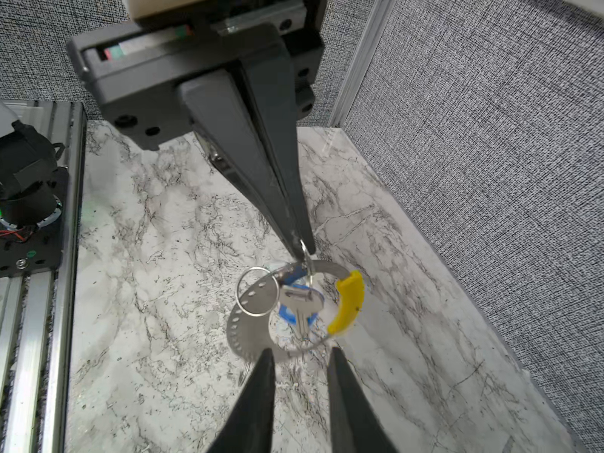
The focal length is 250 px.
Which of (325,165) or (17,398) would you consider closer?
(17,398)

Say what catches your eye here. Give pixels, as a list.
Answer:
- small wire ring (258,291)
- yellow sleeve (347,302)
- keyring (302,301)

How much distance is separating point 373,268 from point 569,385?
1.327ft

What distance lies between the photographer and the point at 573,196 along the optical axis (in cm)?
44.2

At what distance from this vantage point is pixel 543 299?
19.67 inches

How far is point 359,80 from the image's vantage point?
814 mm

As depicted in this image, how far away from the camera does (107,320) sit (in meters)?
0.355

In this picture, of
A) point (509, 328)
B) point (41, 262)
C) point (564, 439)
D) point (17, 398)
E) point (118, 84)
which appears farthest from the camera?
point (509, 328)

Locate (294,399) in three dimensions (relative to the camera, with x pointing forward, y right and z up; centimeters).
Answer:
(36.6, -1.1, -22.7)

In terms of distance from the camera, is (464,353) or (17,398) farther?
(464,353)

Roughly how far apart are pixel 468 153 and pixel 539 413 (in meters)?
0.487

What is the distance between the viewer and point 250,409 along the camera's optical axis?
6.7cm

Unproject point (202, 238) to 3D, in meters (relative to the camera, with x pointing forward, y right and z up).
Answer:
(0.470, -0.184, -0.020)

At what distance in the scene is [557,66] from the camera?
1.404ft

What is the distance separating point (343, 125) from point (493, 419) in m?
0.825

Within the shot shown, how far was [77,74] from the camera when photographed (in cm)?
8.7

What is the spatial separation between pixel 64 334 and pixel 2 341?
0.058 metres

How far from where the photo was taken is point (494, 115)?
0.523 metres
